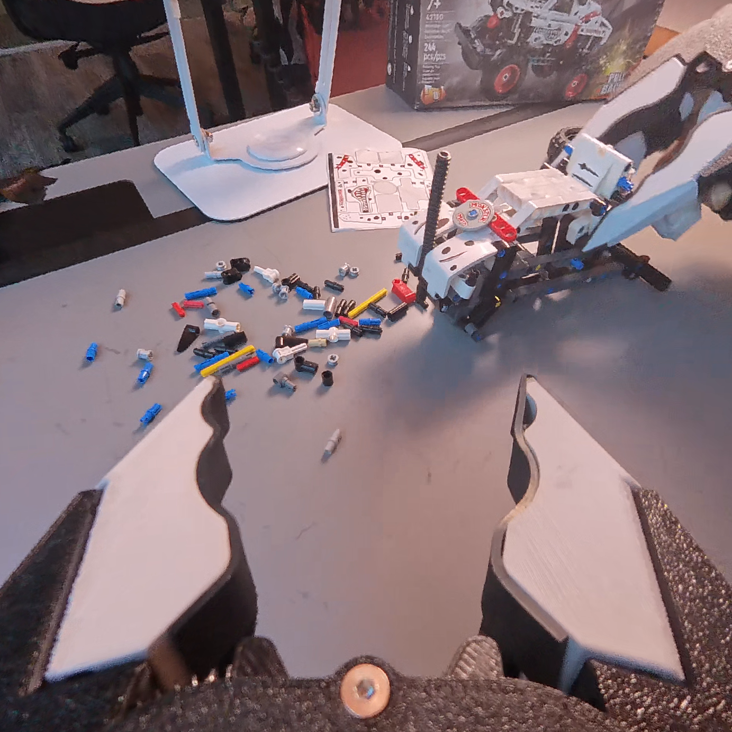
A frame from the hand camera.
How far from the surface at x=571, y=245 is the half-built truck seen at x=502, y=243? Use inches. 2.8
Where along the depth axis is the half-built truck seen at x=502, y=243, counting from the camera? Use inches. 10.0
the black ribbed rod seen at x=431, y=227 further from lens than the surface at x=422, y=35 no
